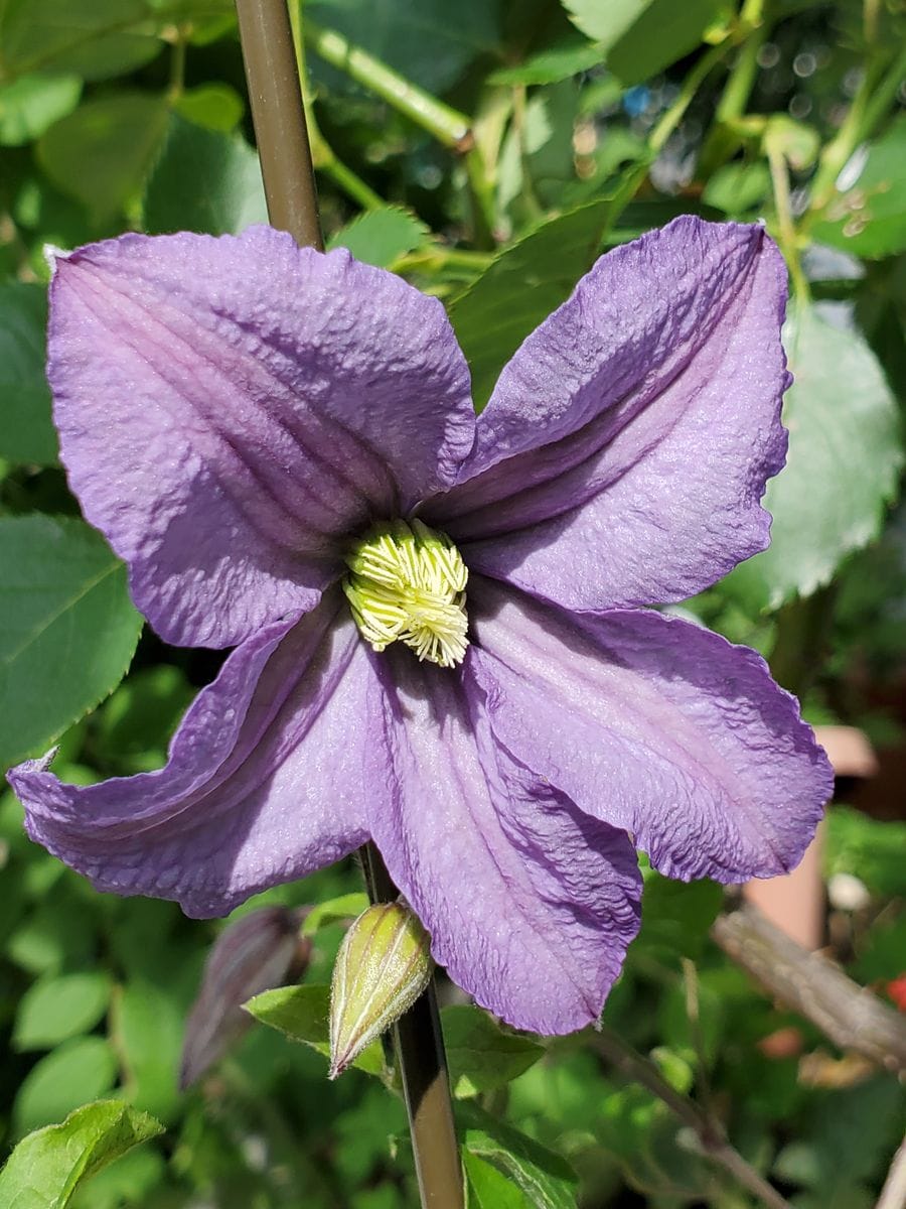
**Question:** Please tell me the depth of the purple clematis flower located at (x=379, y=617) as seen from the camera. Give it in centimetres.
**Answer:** 20.1

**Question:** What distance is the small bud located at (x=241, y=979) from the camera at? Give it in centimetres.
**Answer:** 25.9

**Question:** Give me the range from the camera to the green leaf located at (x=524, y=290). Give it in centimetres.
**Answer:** 21.1

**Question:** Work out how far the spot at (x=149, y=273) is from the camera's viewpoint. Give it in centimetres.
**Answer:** 17.2

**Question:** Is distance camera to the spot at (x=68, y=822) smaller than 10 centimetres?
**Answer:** Nope.

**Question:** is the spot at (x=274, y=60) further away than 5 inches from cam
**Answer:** Yep.

